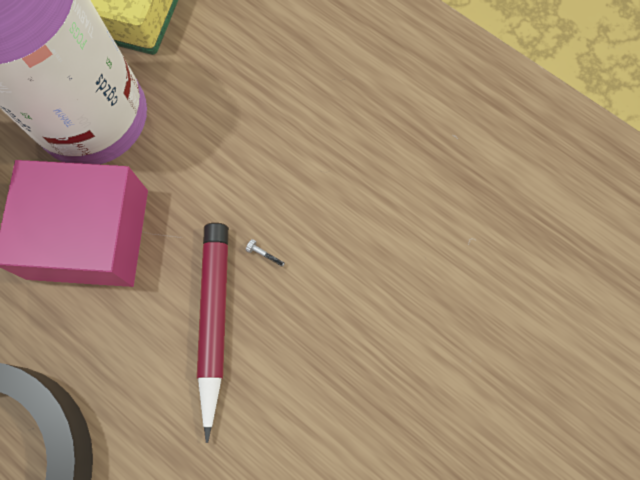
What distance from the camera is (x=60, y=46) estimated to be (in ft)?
0.909

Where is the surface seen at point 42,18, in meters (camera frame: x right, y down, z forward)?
(-0.108, -0.086, 0.259)

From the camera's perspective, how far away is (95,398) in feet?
1.103

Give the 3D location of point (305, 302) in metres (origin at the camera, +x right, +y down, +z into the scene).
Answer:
(-0.008, 0.032, 0.346)

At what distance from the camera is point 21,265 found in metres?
0.319

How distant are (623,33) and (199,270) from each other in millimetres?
1340

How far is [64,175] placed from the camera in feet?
1.085

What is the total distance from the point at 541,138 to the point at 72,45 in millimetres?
244

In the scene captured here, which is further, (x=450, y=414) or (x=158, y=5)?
(x=158, y=5)

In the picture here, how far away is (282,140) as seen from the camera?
372 millimetres

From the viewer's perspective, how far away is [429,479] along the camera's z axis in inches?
12.64

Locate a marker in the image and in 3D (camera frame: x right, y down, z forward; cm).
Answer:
[212, 319], at (-5.4, 4.0, 33.2)

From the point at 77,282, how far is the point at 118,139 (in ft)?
0.259

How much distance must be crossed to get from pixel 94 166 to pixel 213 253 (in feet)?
0.239

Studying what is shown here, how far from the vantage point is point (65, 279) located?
1.129ft

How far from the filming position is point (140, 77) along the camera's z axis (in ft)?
1.263

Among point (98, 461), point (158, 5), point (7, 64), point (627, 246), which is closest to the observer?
point (7, 64)

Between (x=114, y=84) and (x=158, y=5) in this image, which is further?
(x=158, y=5)
